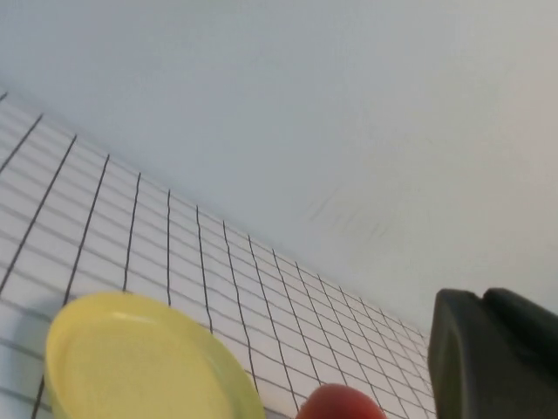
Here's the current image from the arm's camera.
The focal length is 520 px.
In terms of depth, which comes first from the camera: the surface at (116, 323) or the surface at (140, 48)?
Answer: surface at (116, 323)
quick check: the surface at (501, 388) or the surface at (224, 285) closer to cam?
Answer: surface at (501, 388)
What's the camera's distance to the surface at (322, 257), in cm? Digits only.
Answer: 84.6
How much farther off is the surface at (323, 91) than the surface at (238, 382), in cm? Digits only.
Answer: 25.6
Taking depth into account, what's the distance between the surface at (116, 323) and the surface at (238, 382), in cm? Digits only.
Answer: 11.6
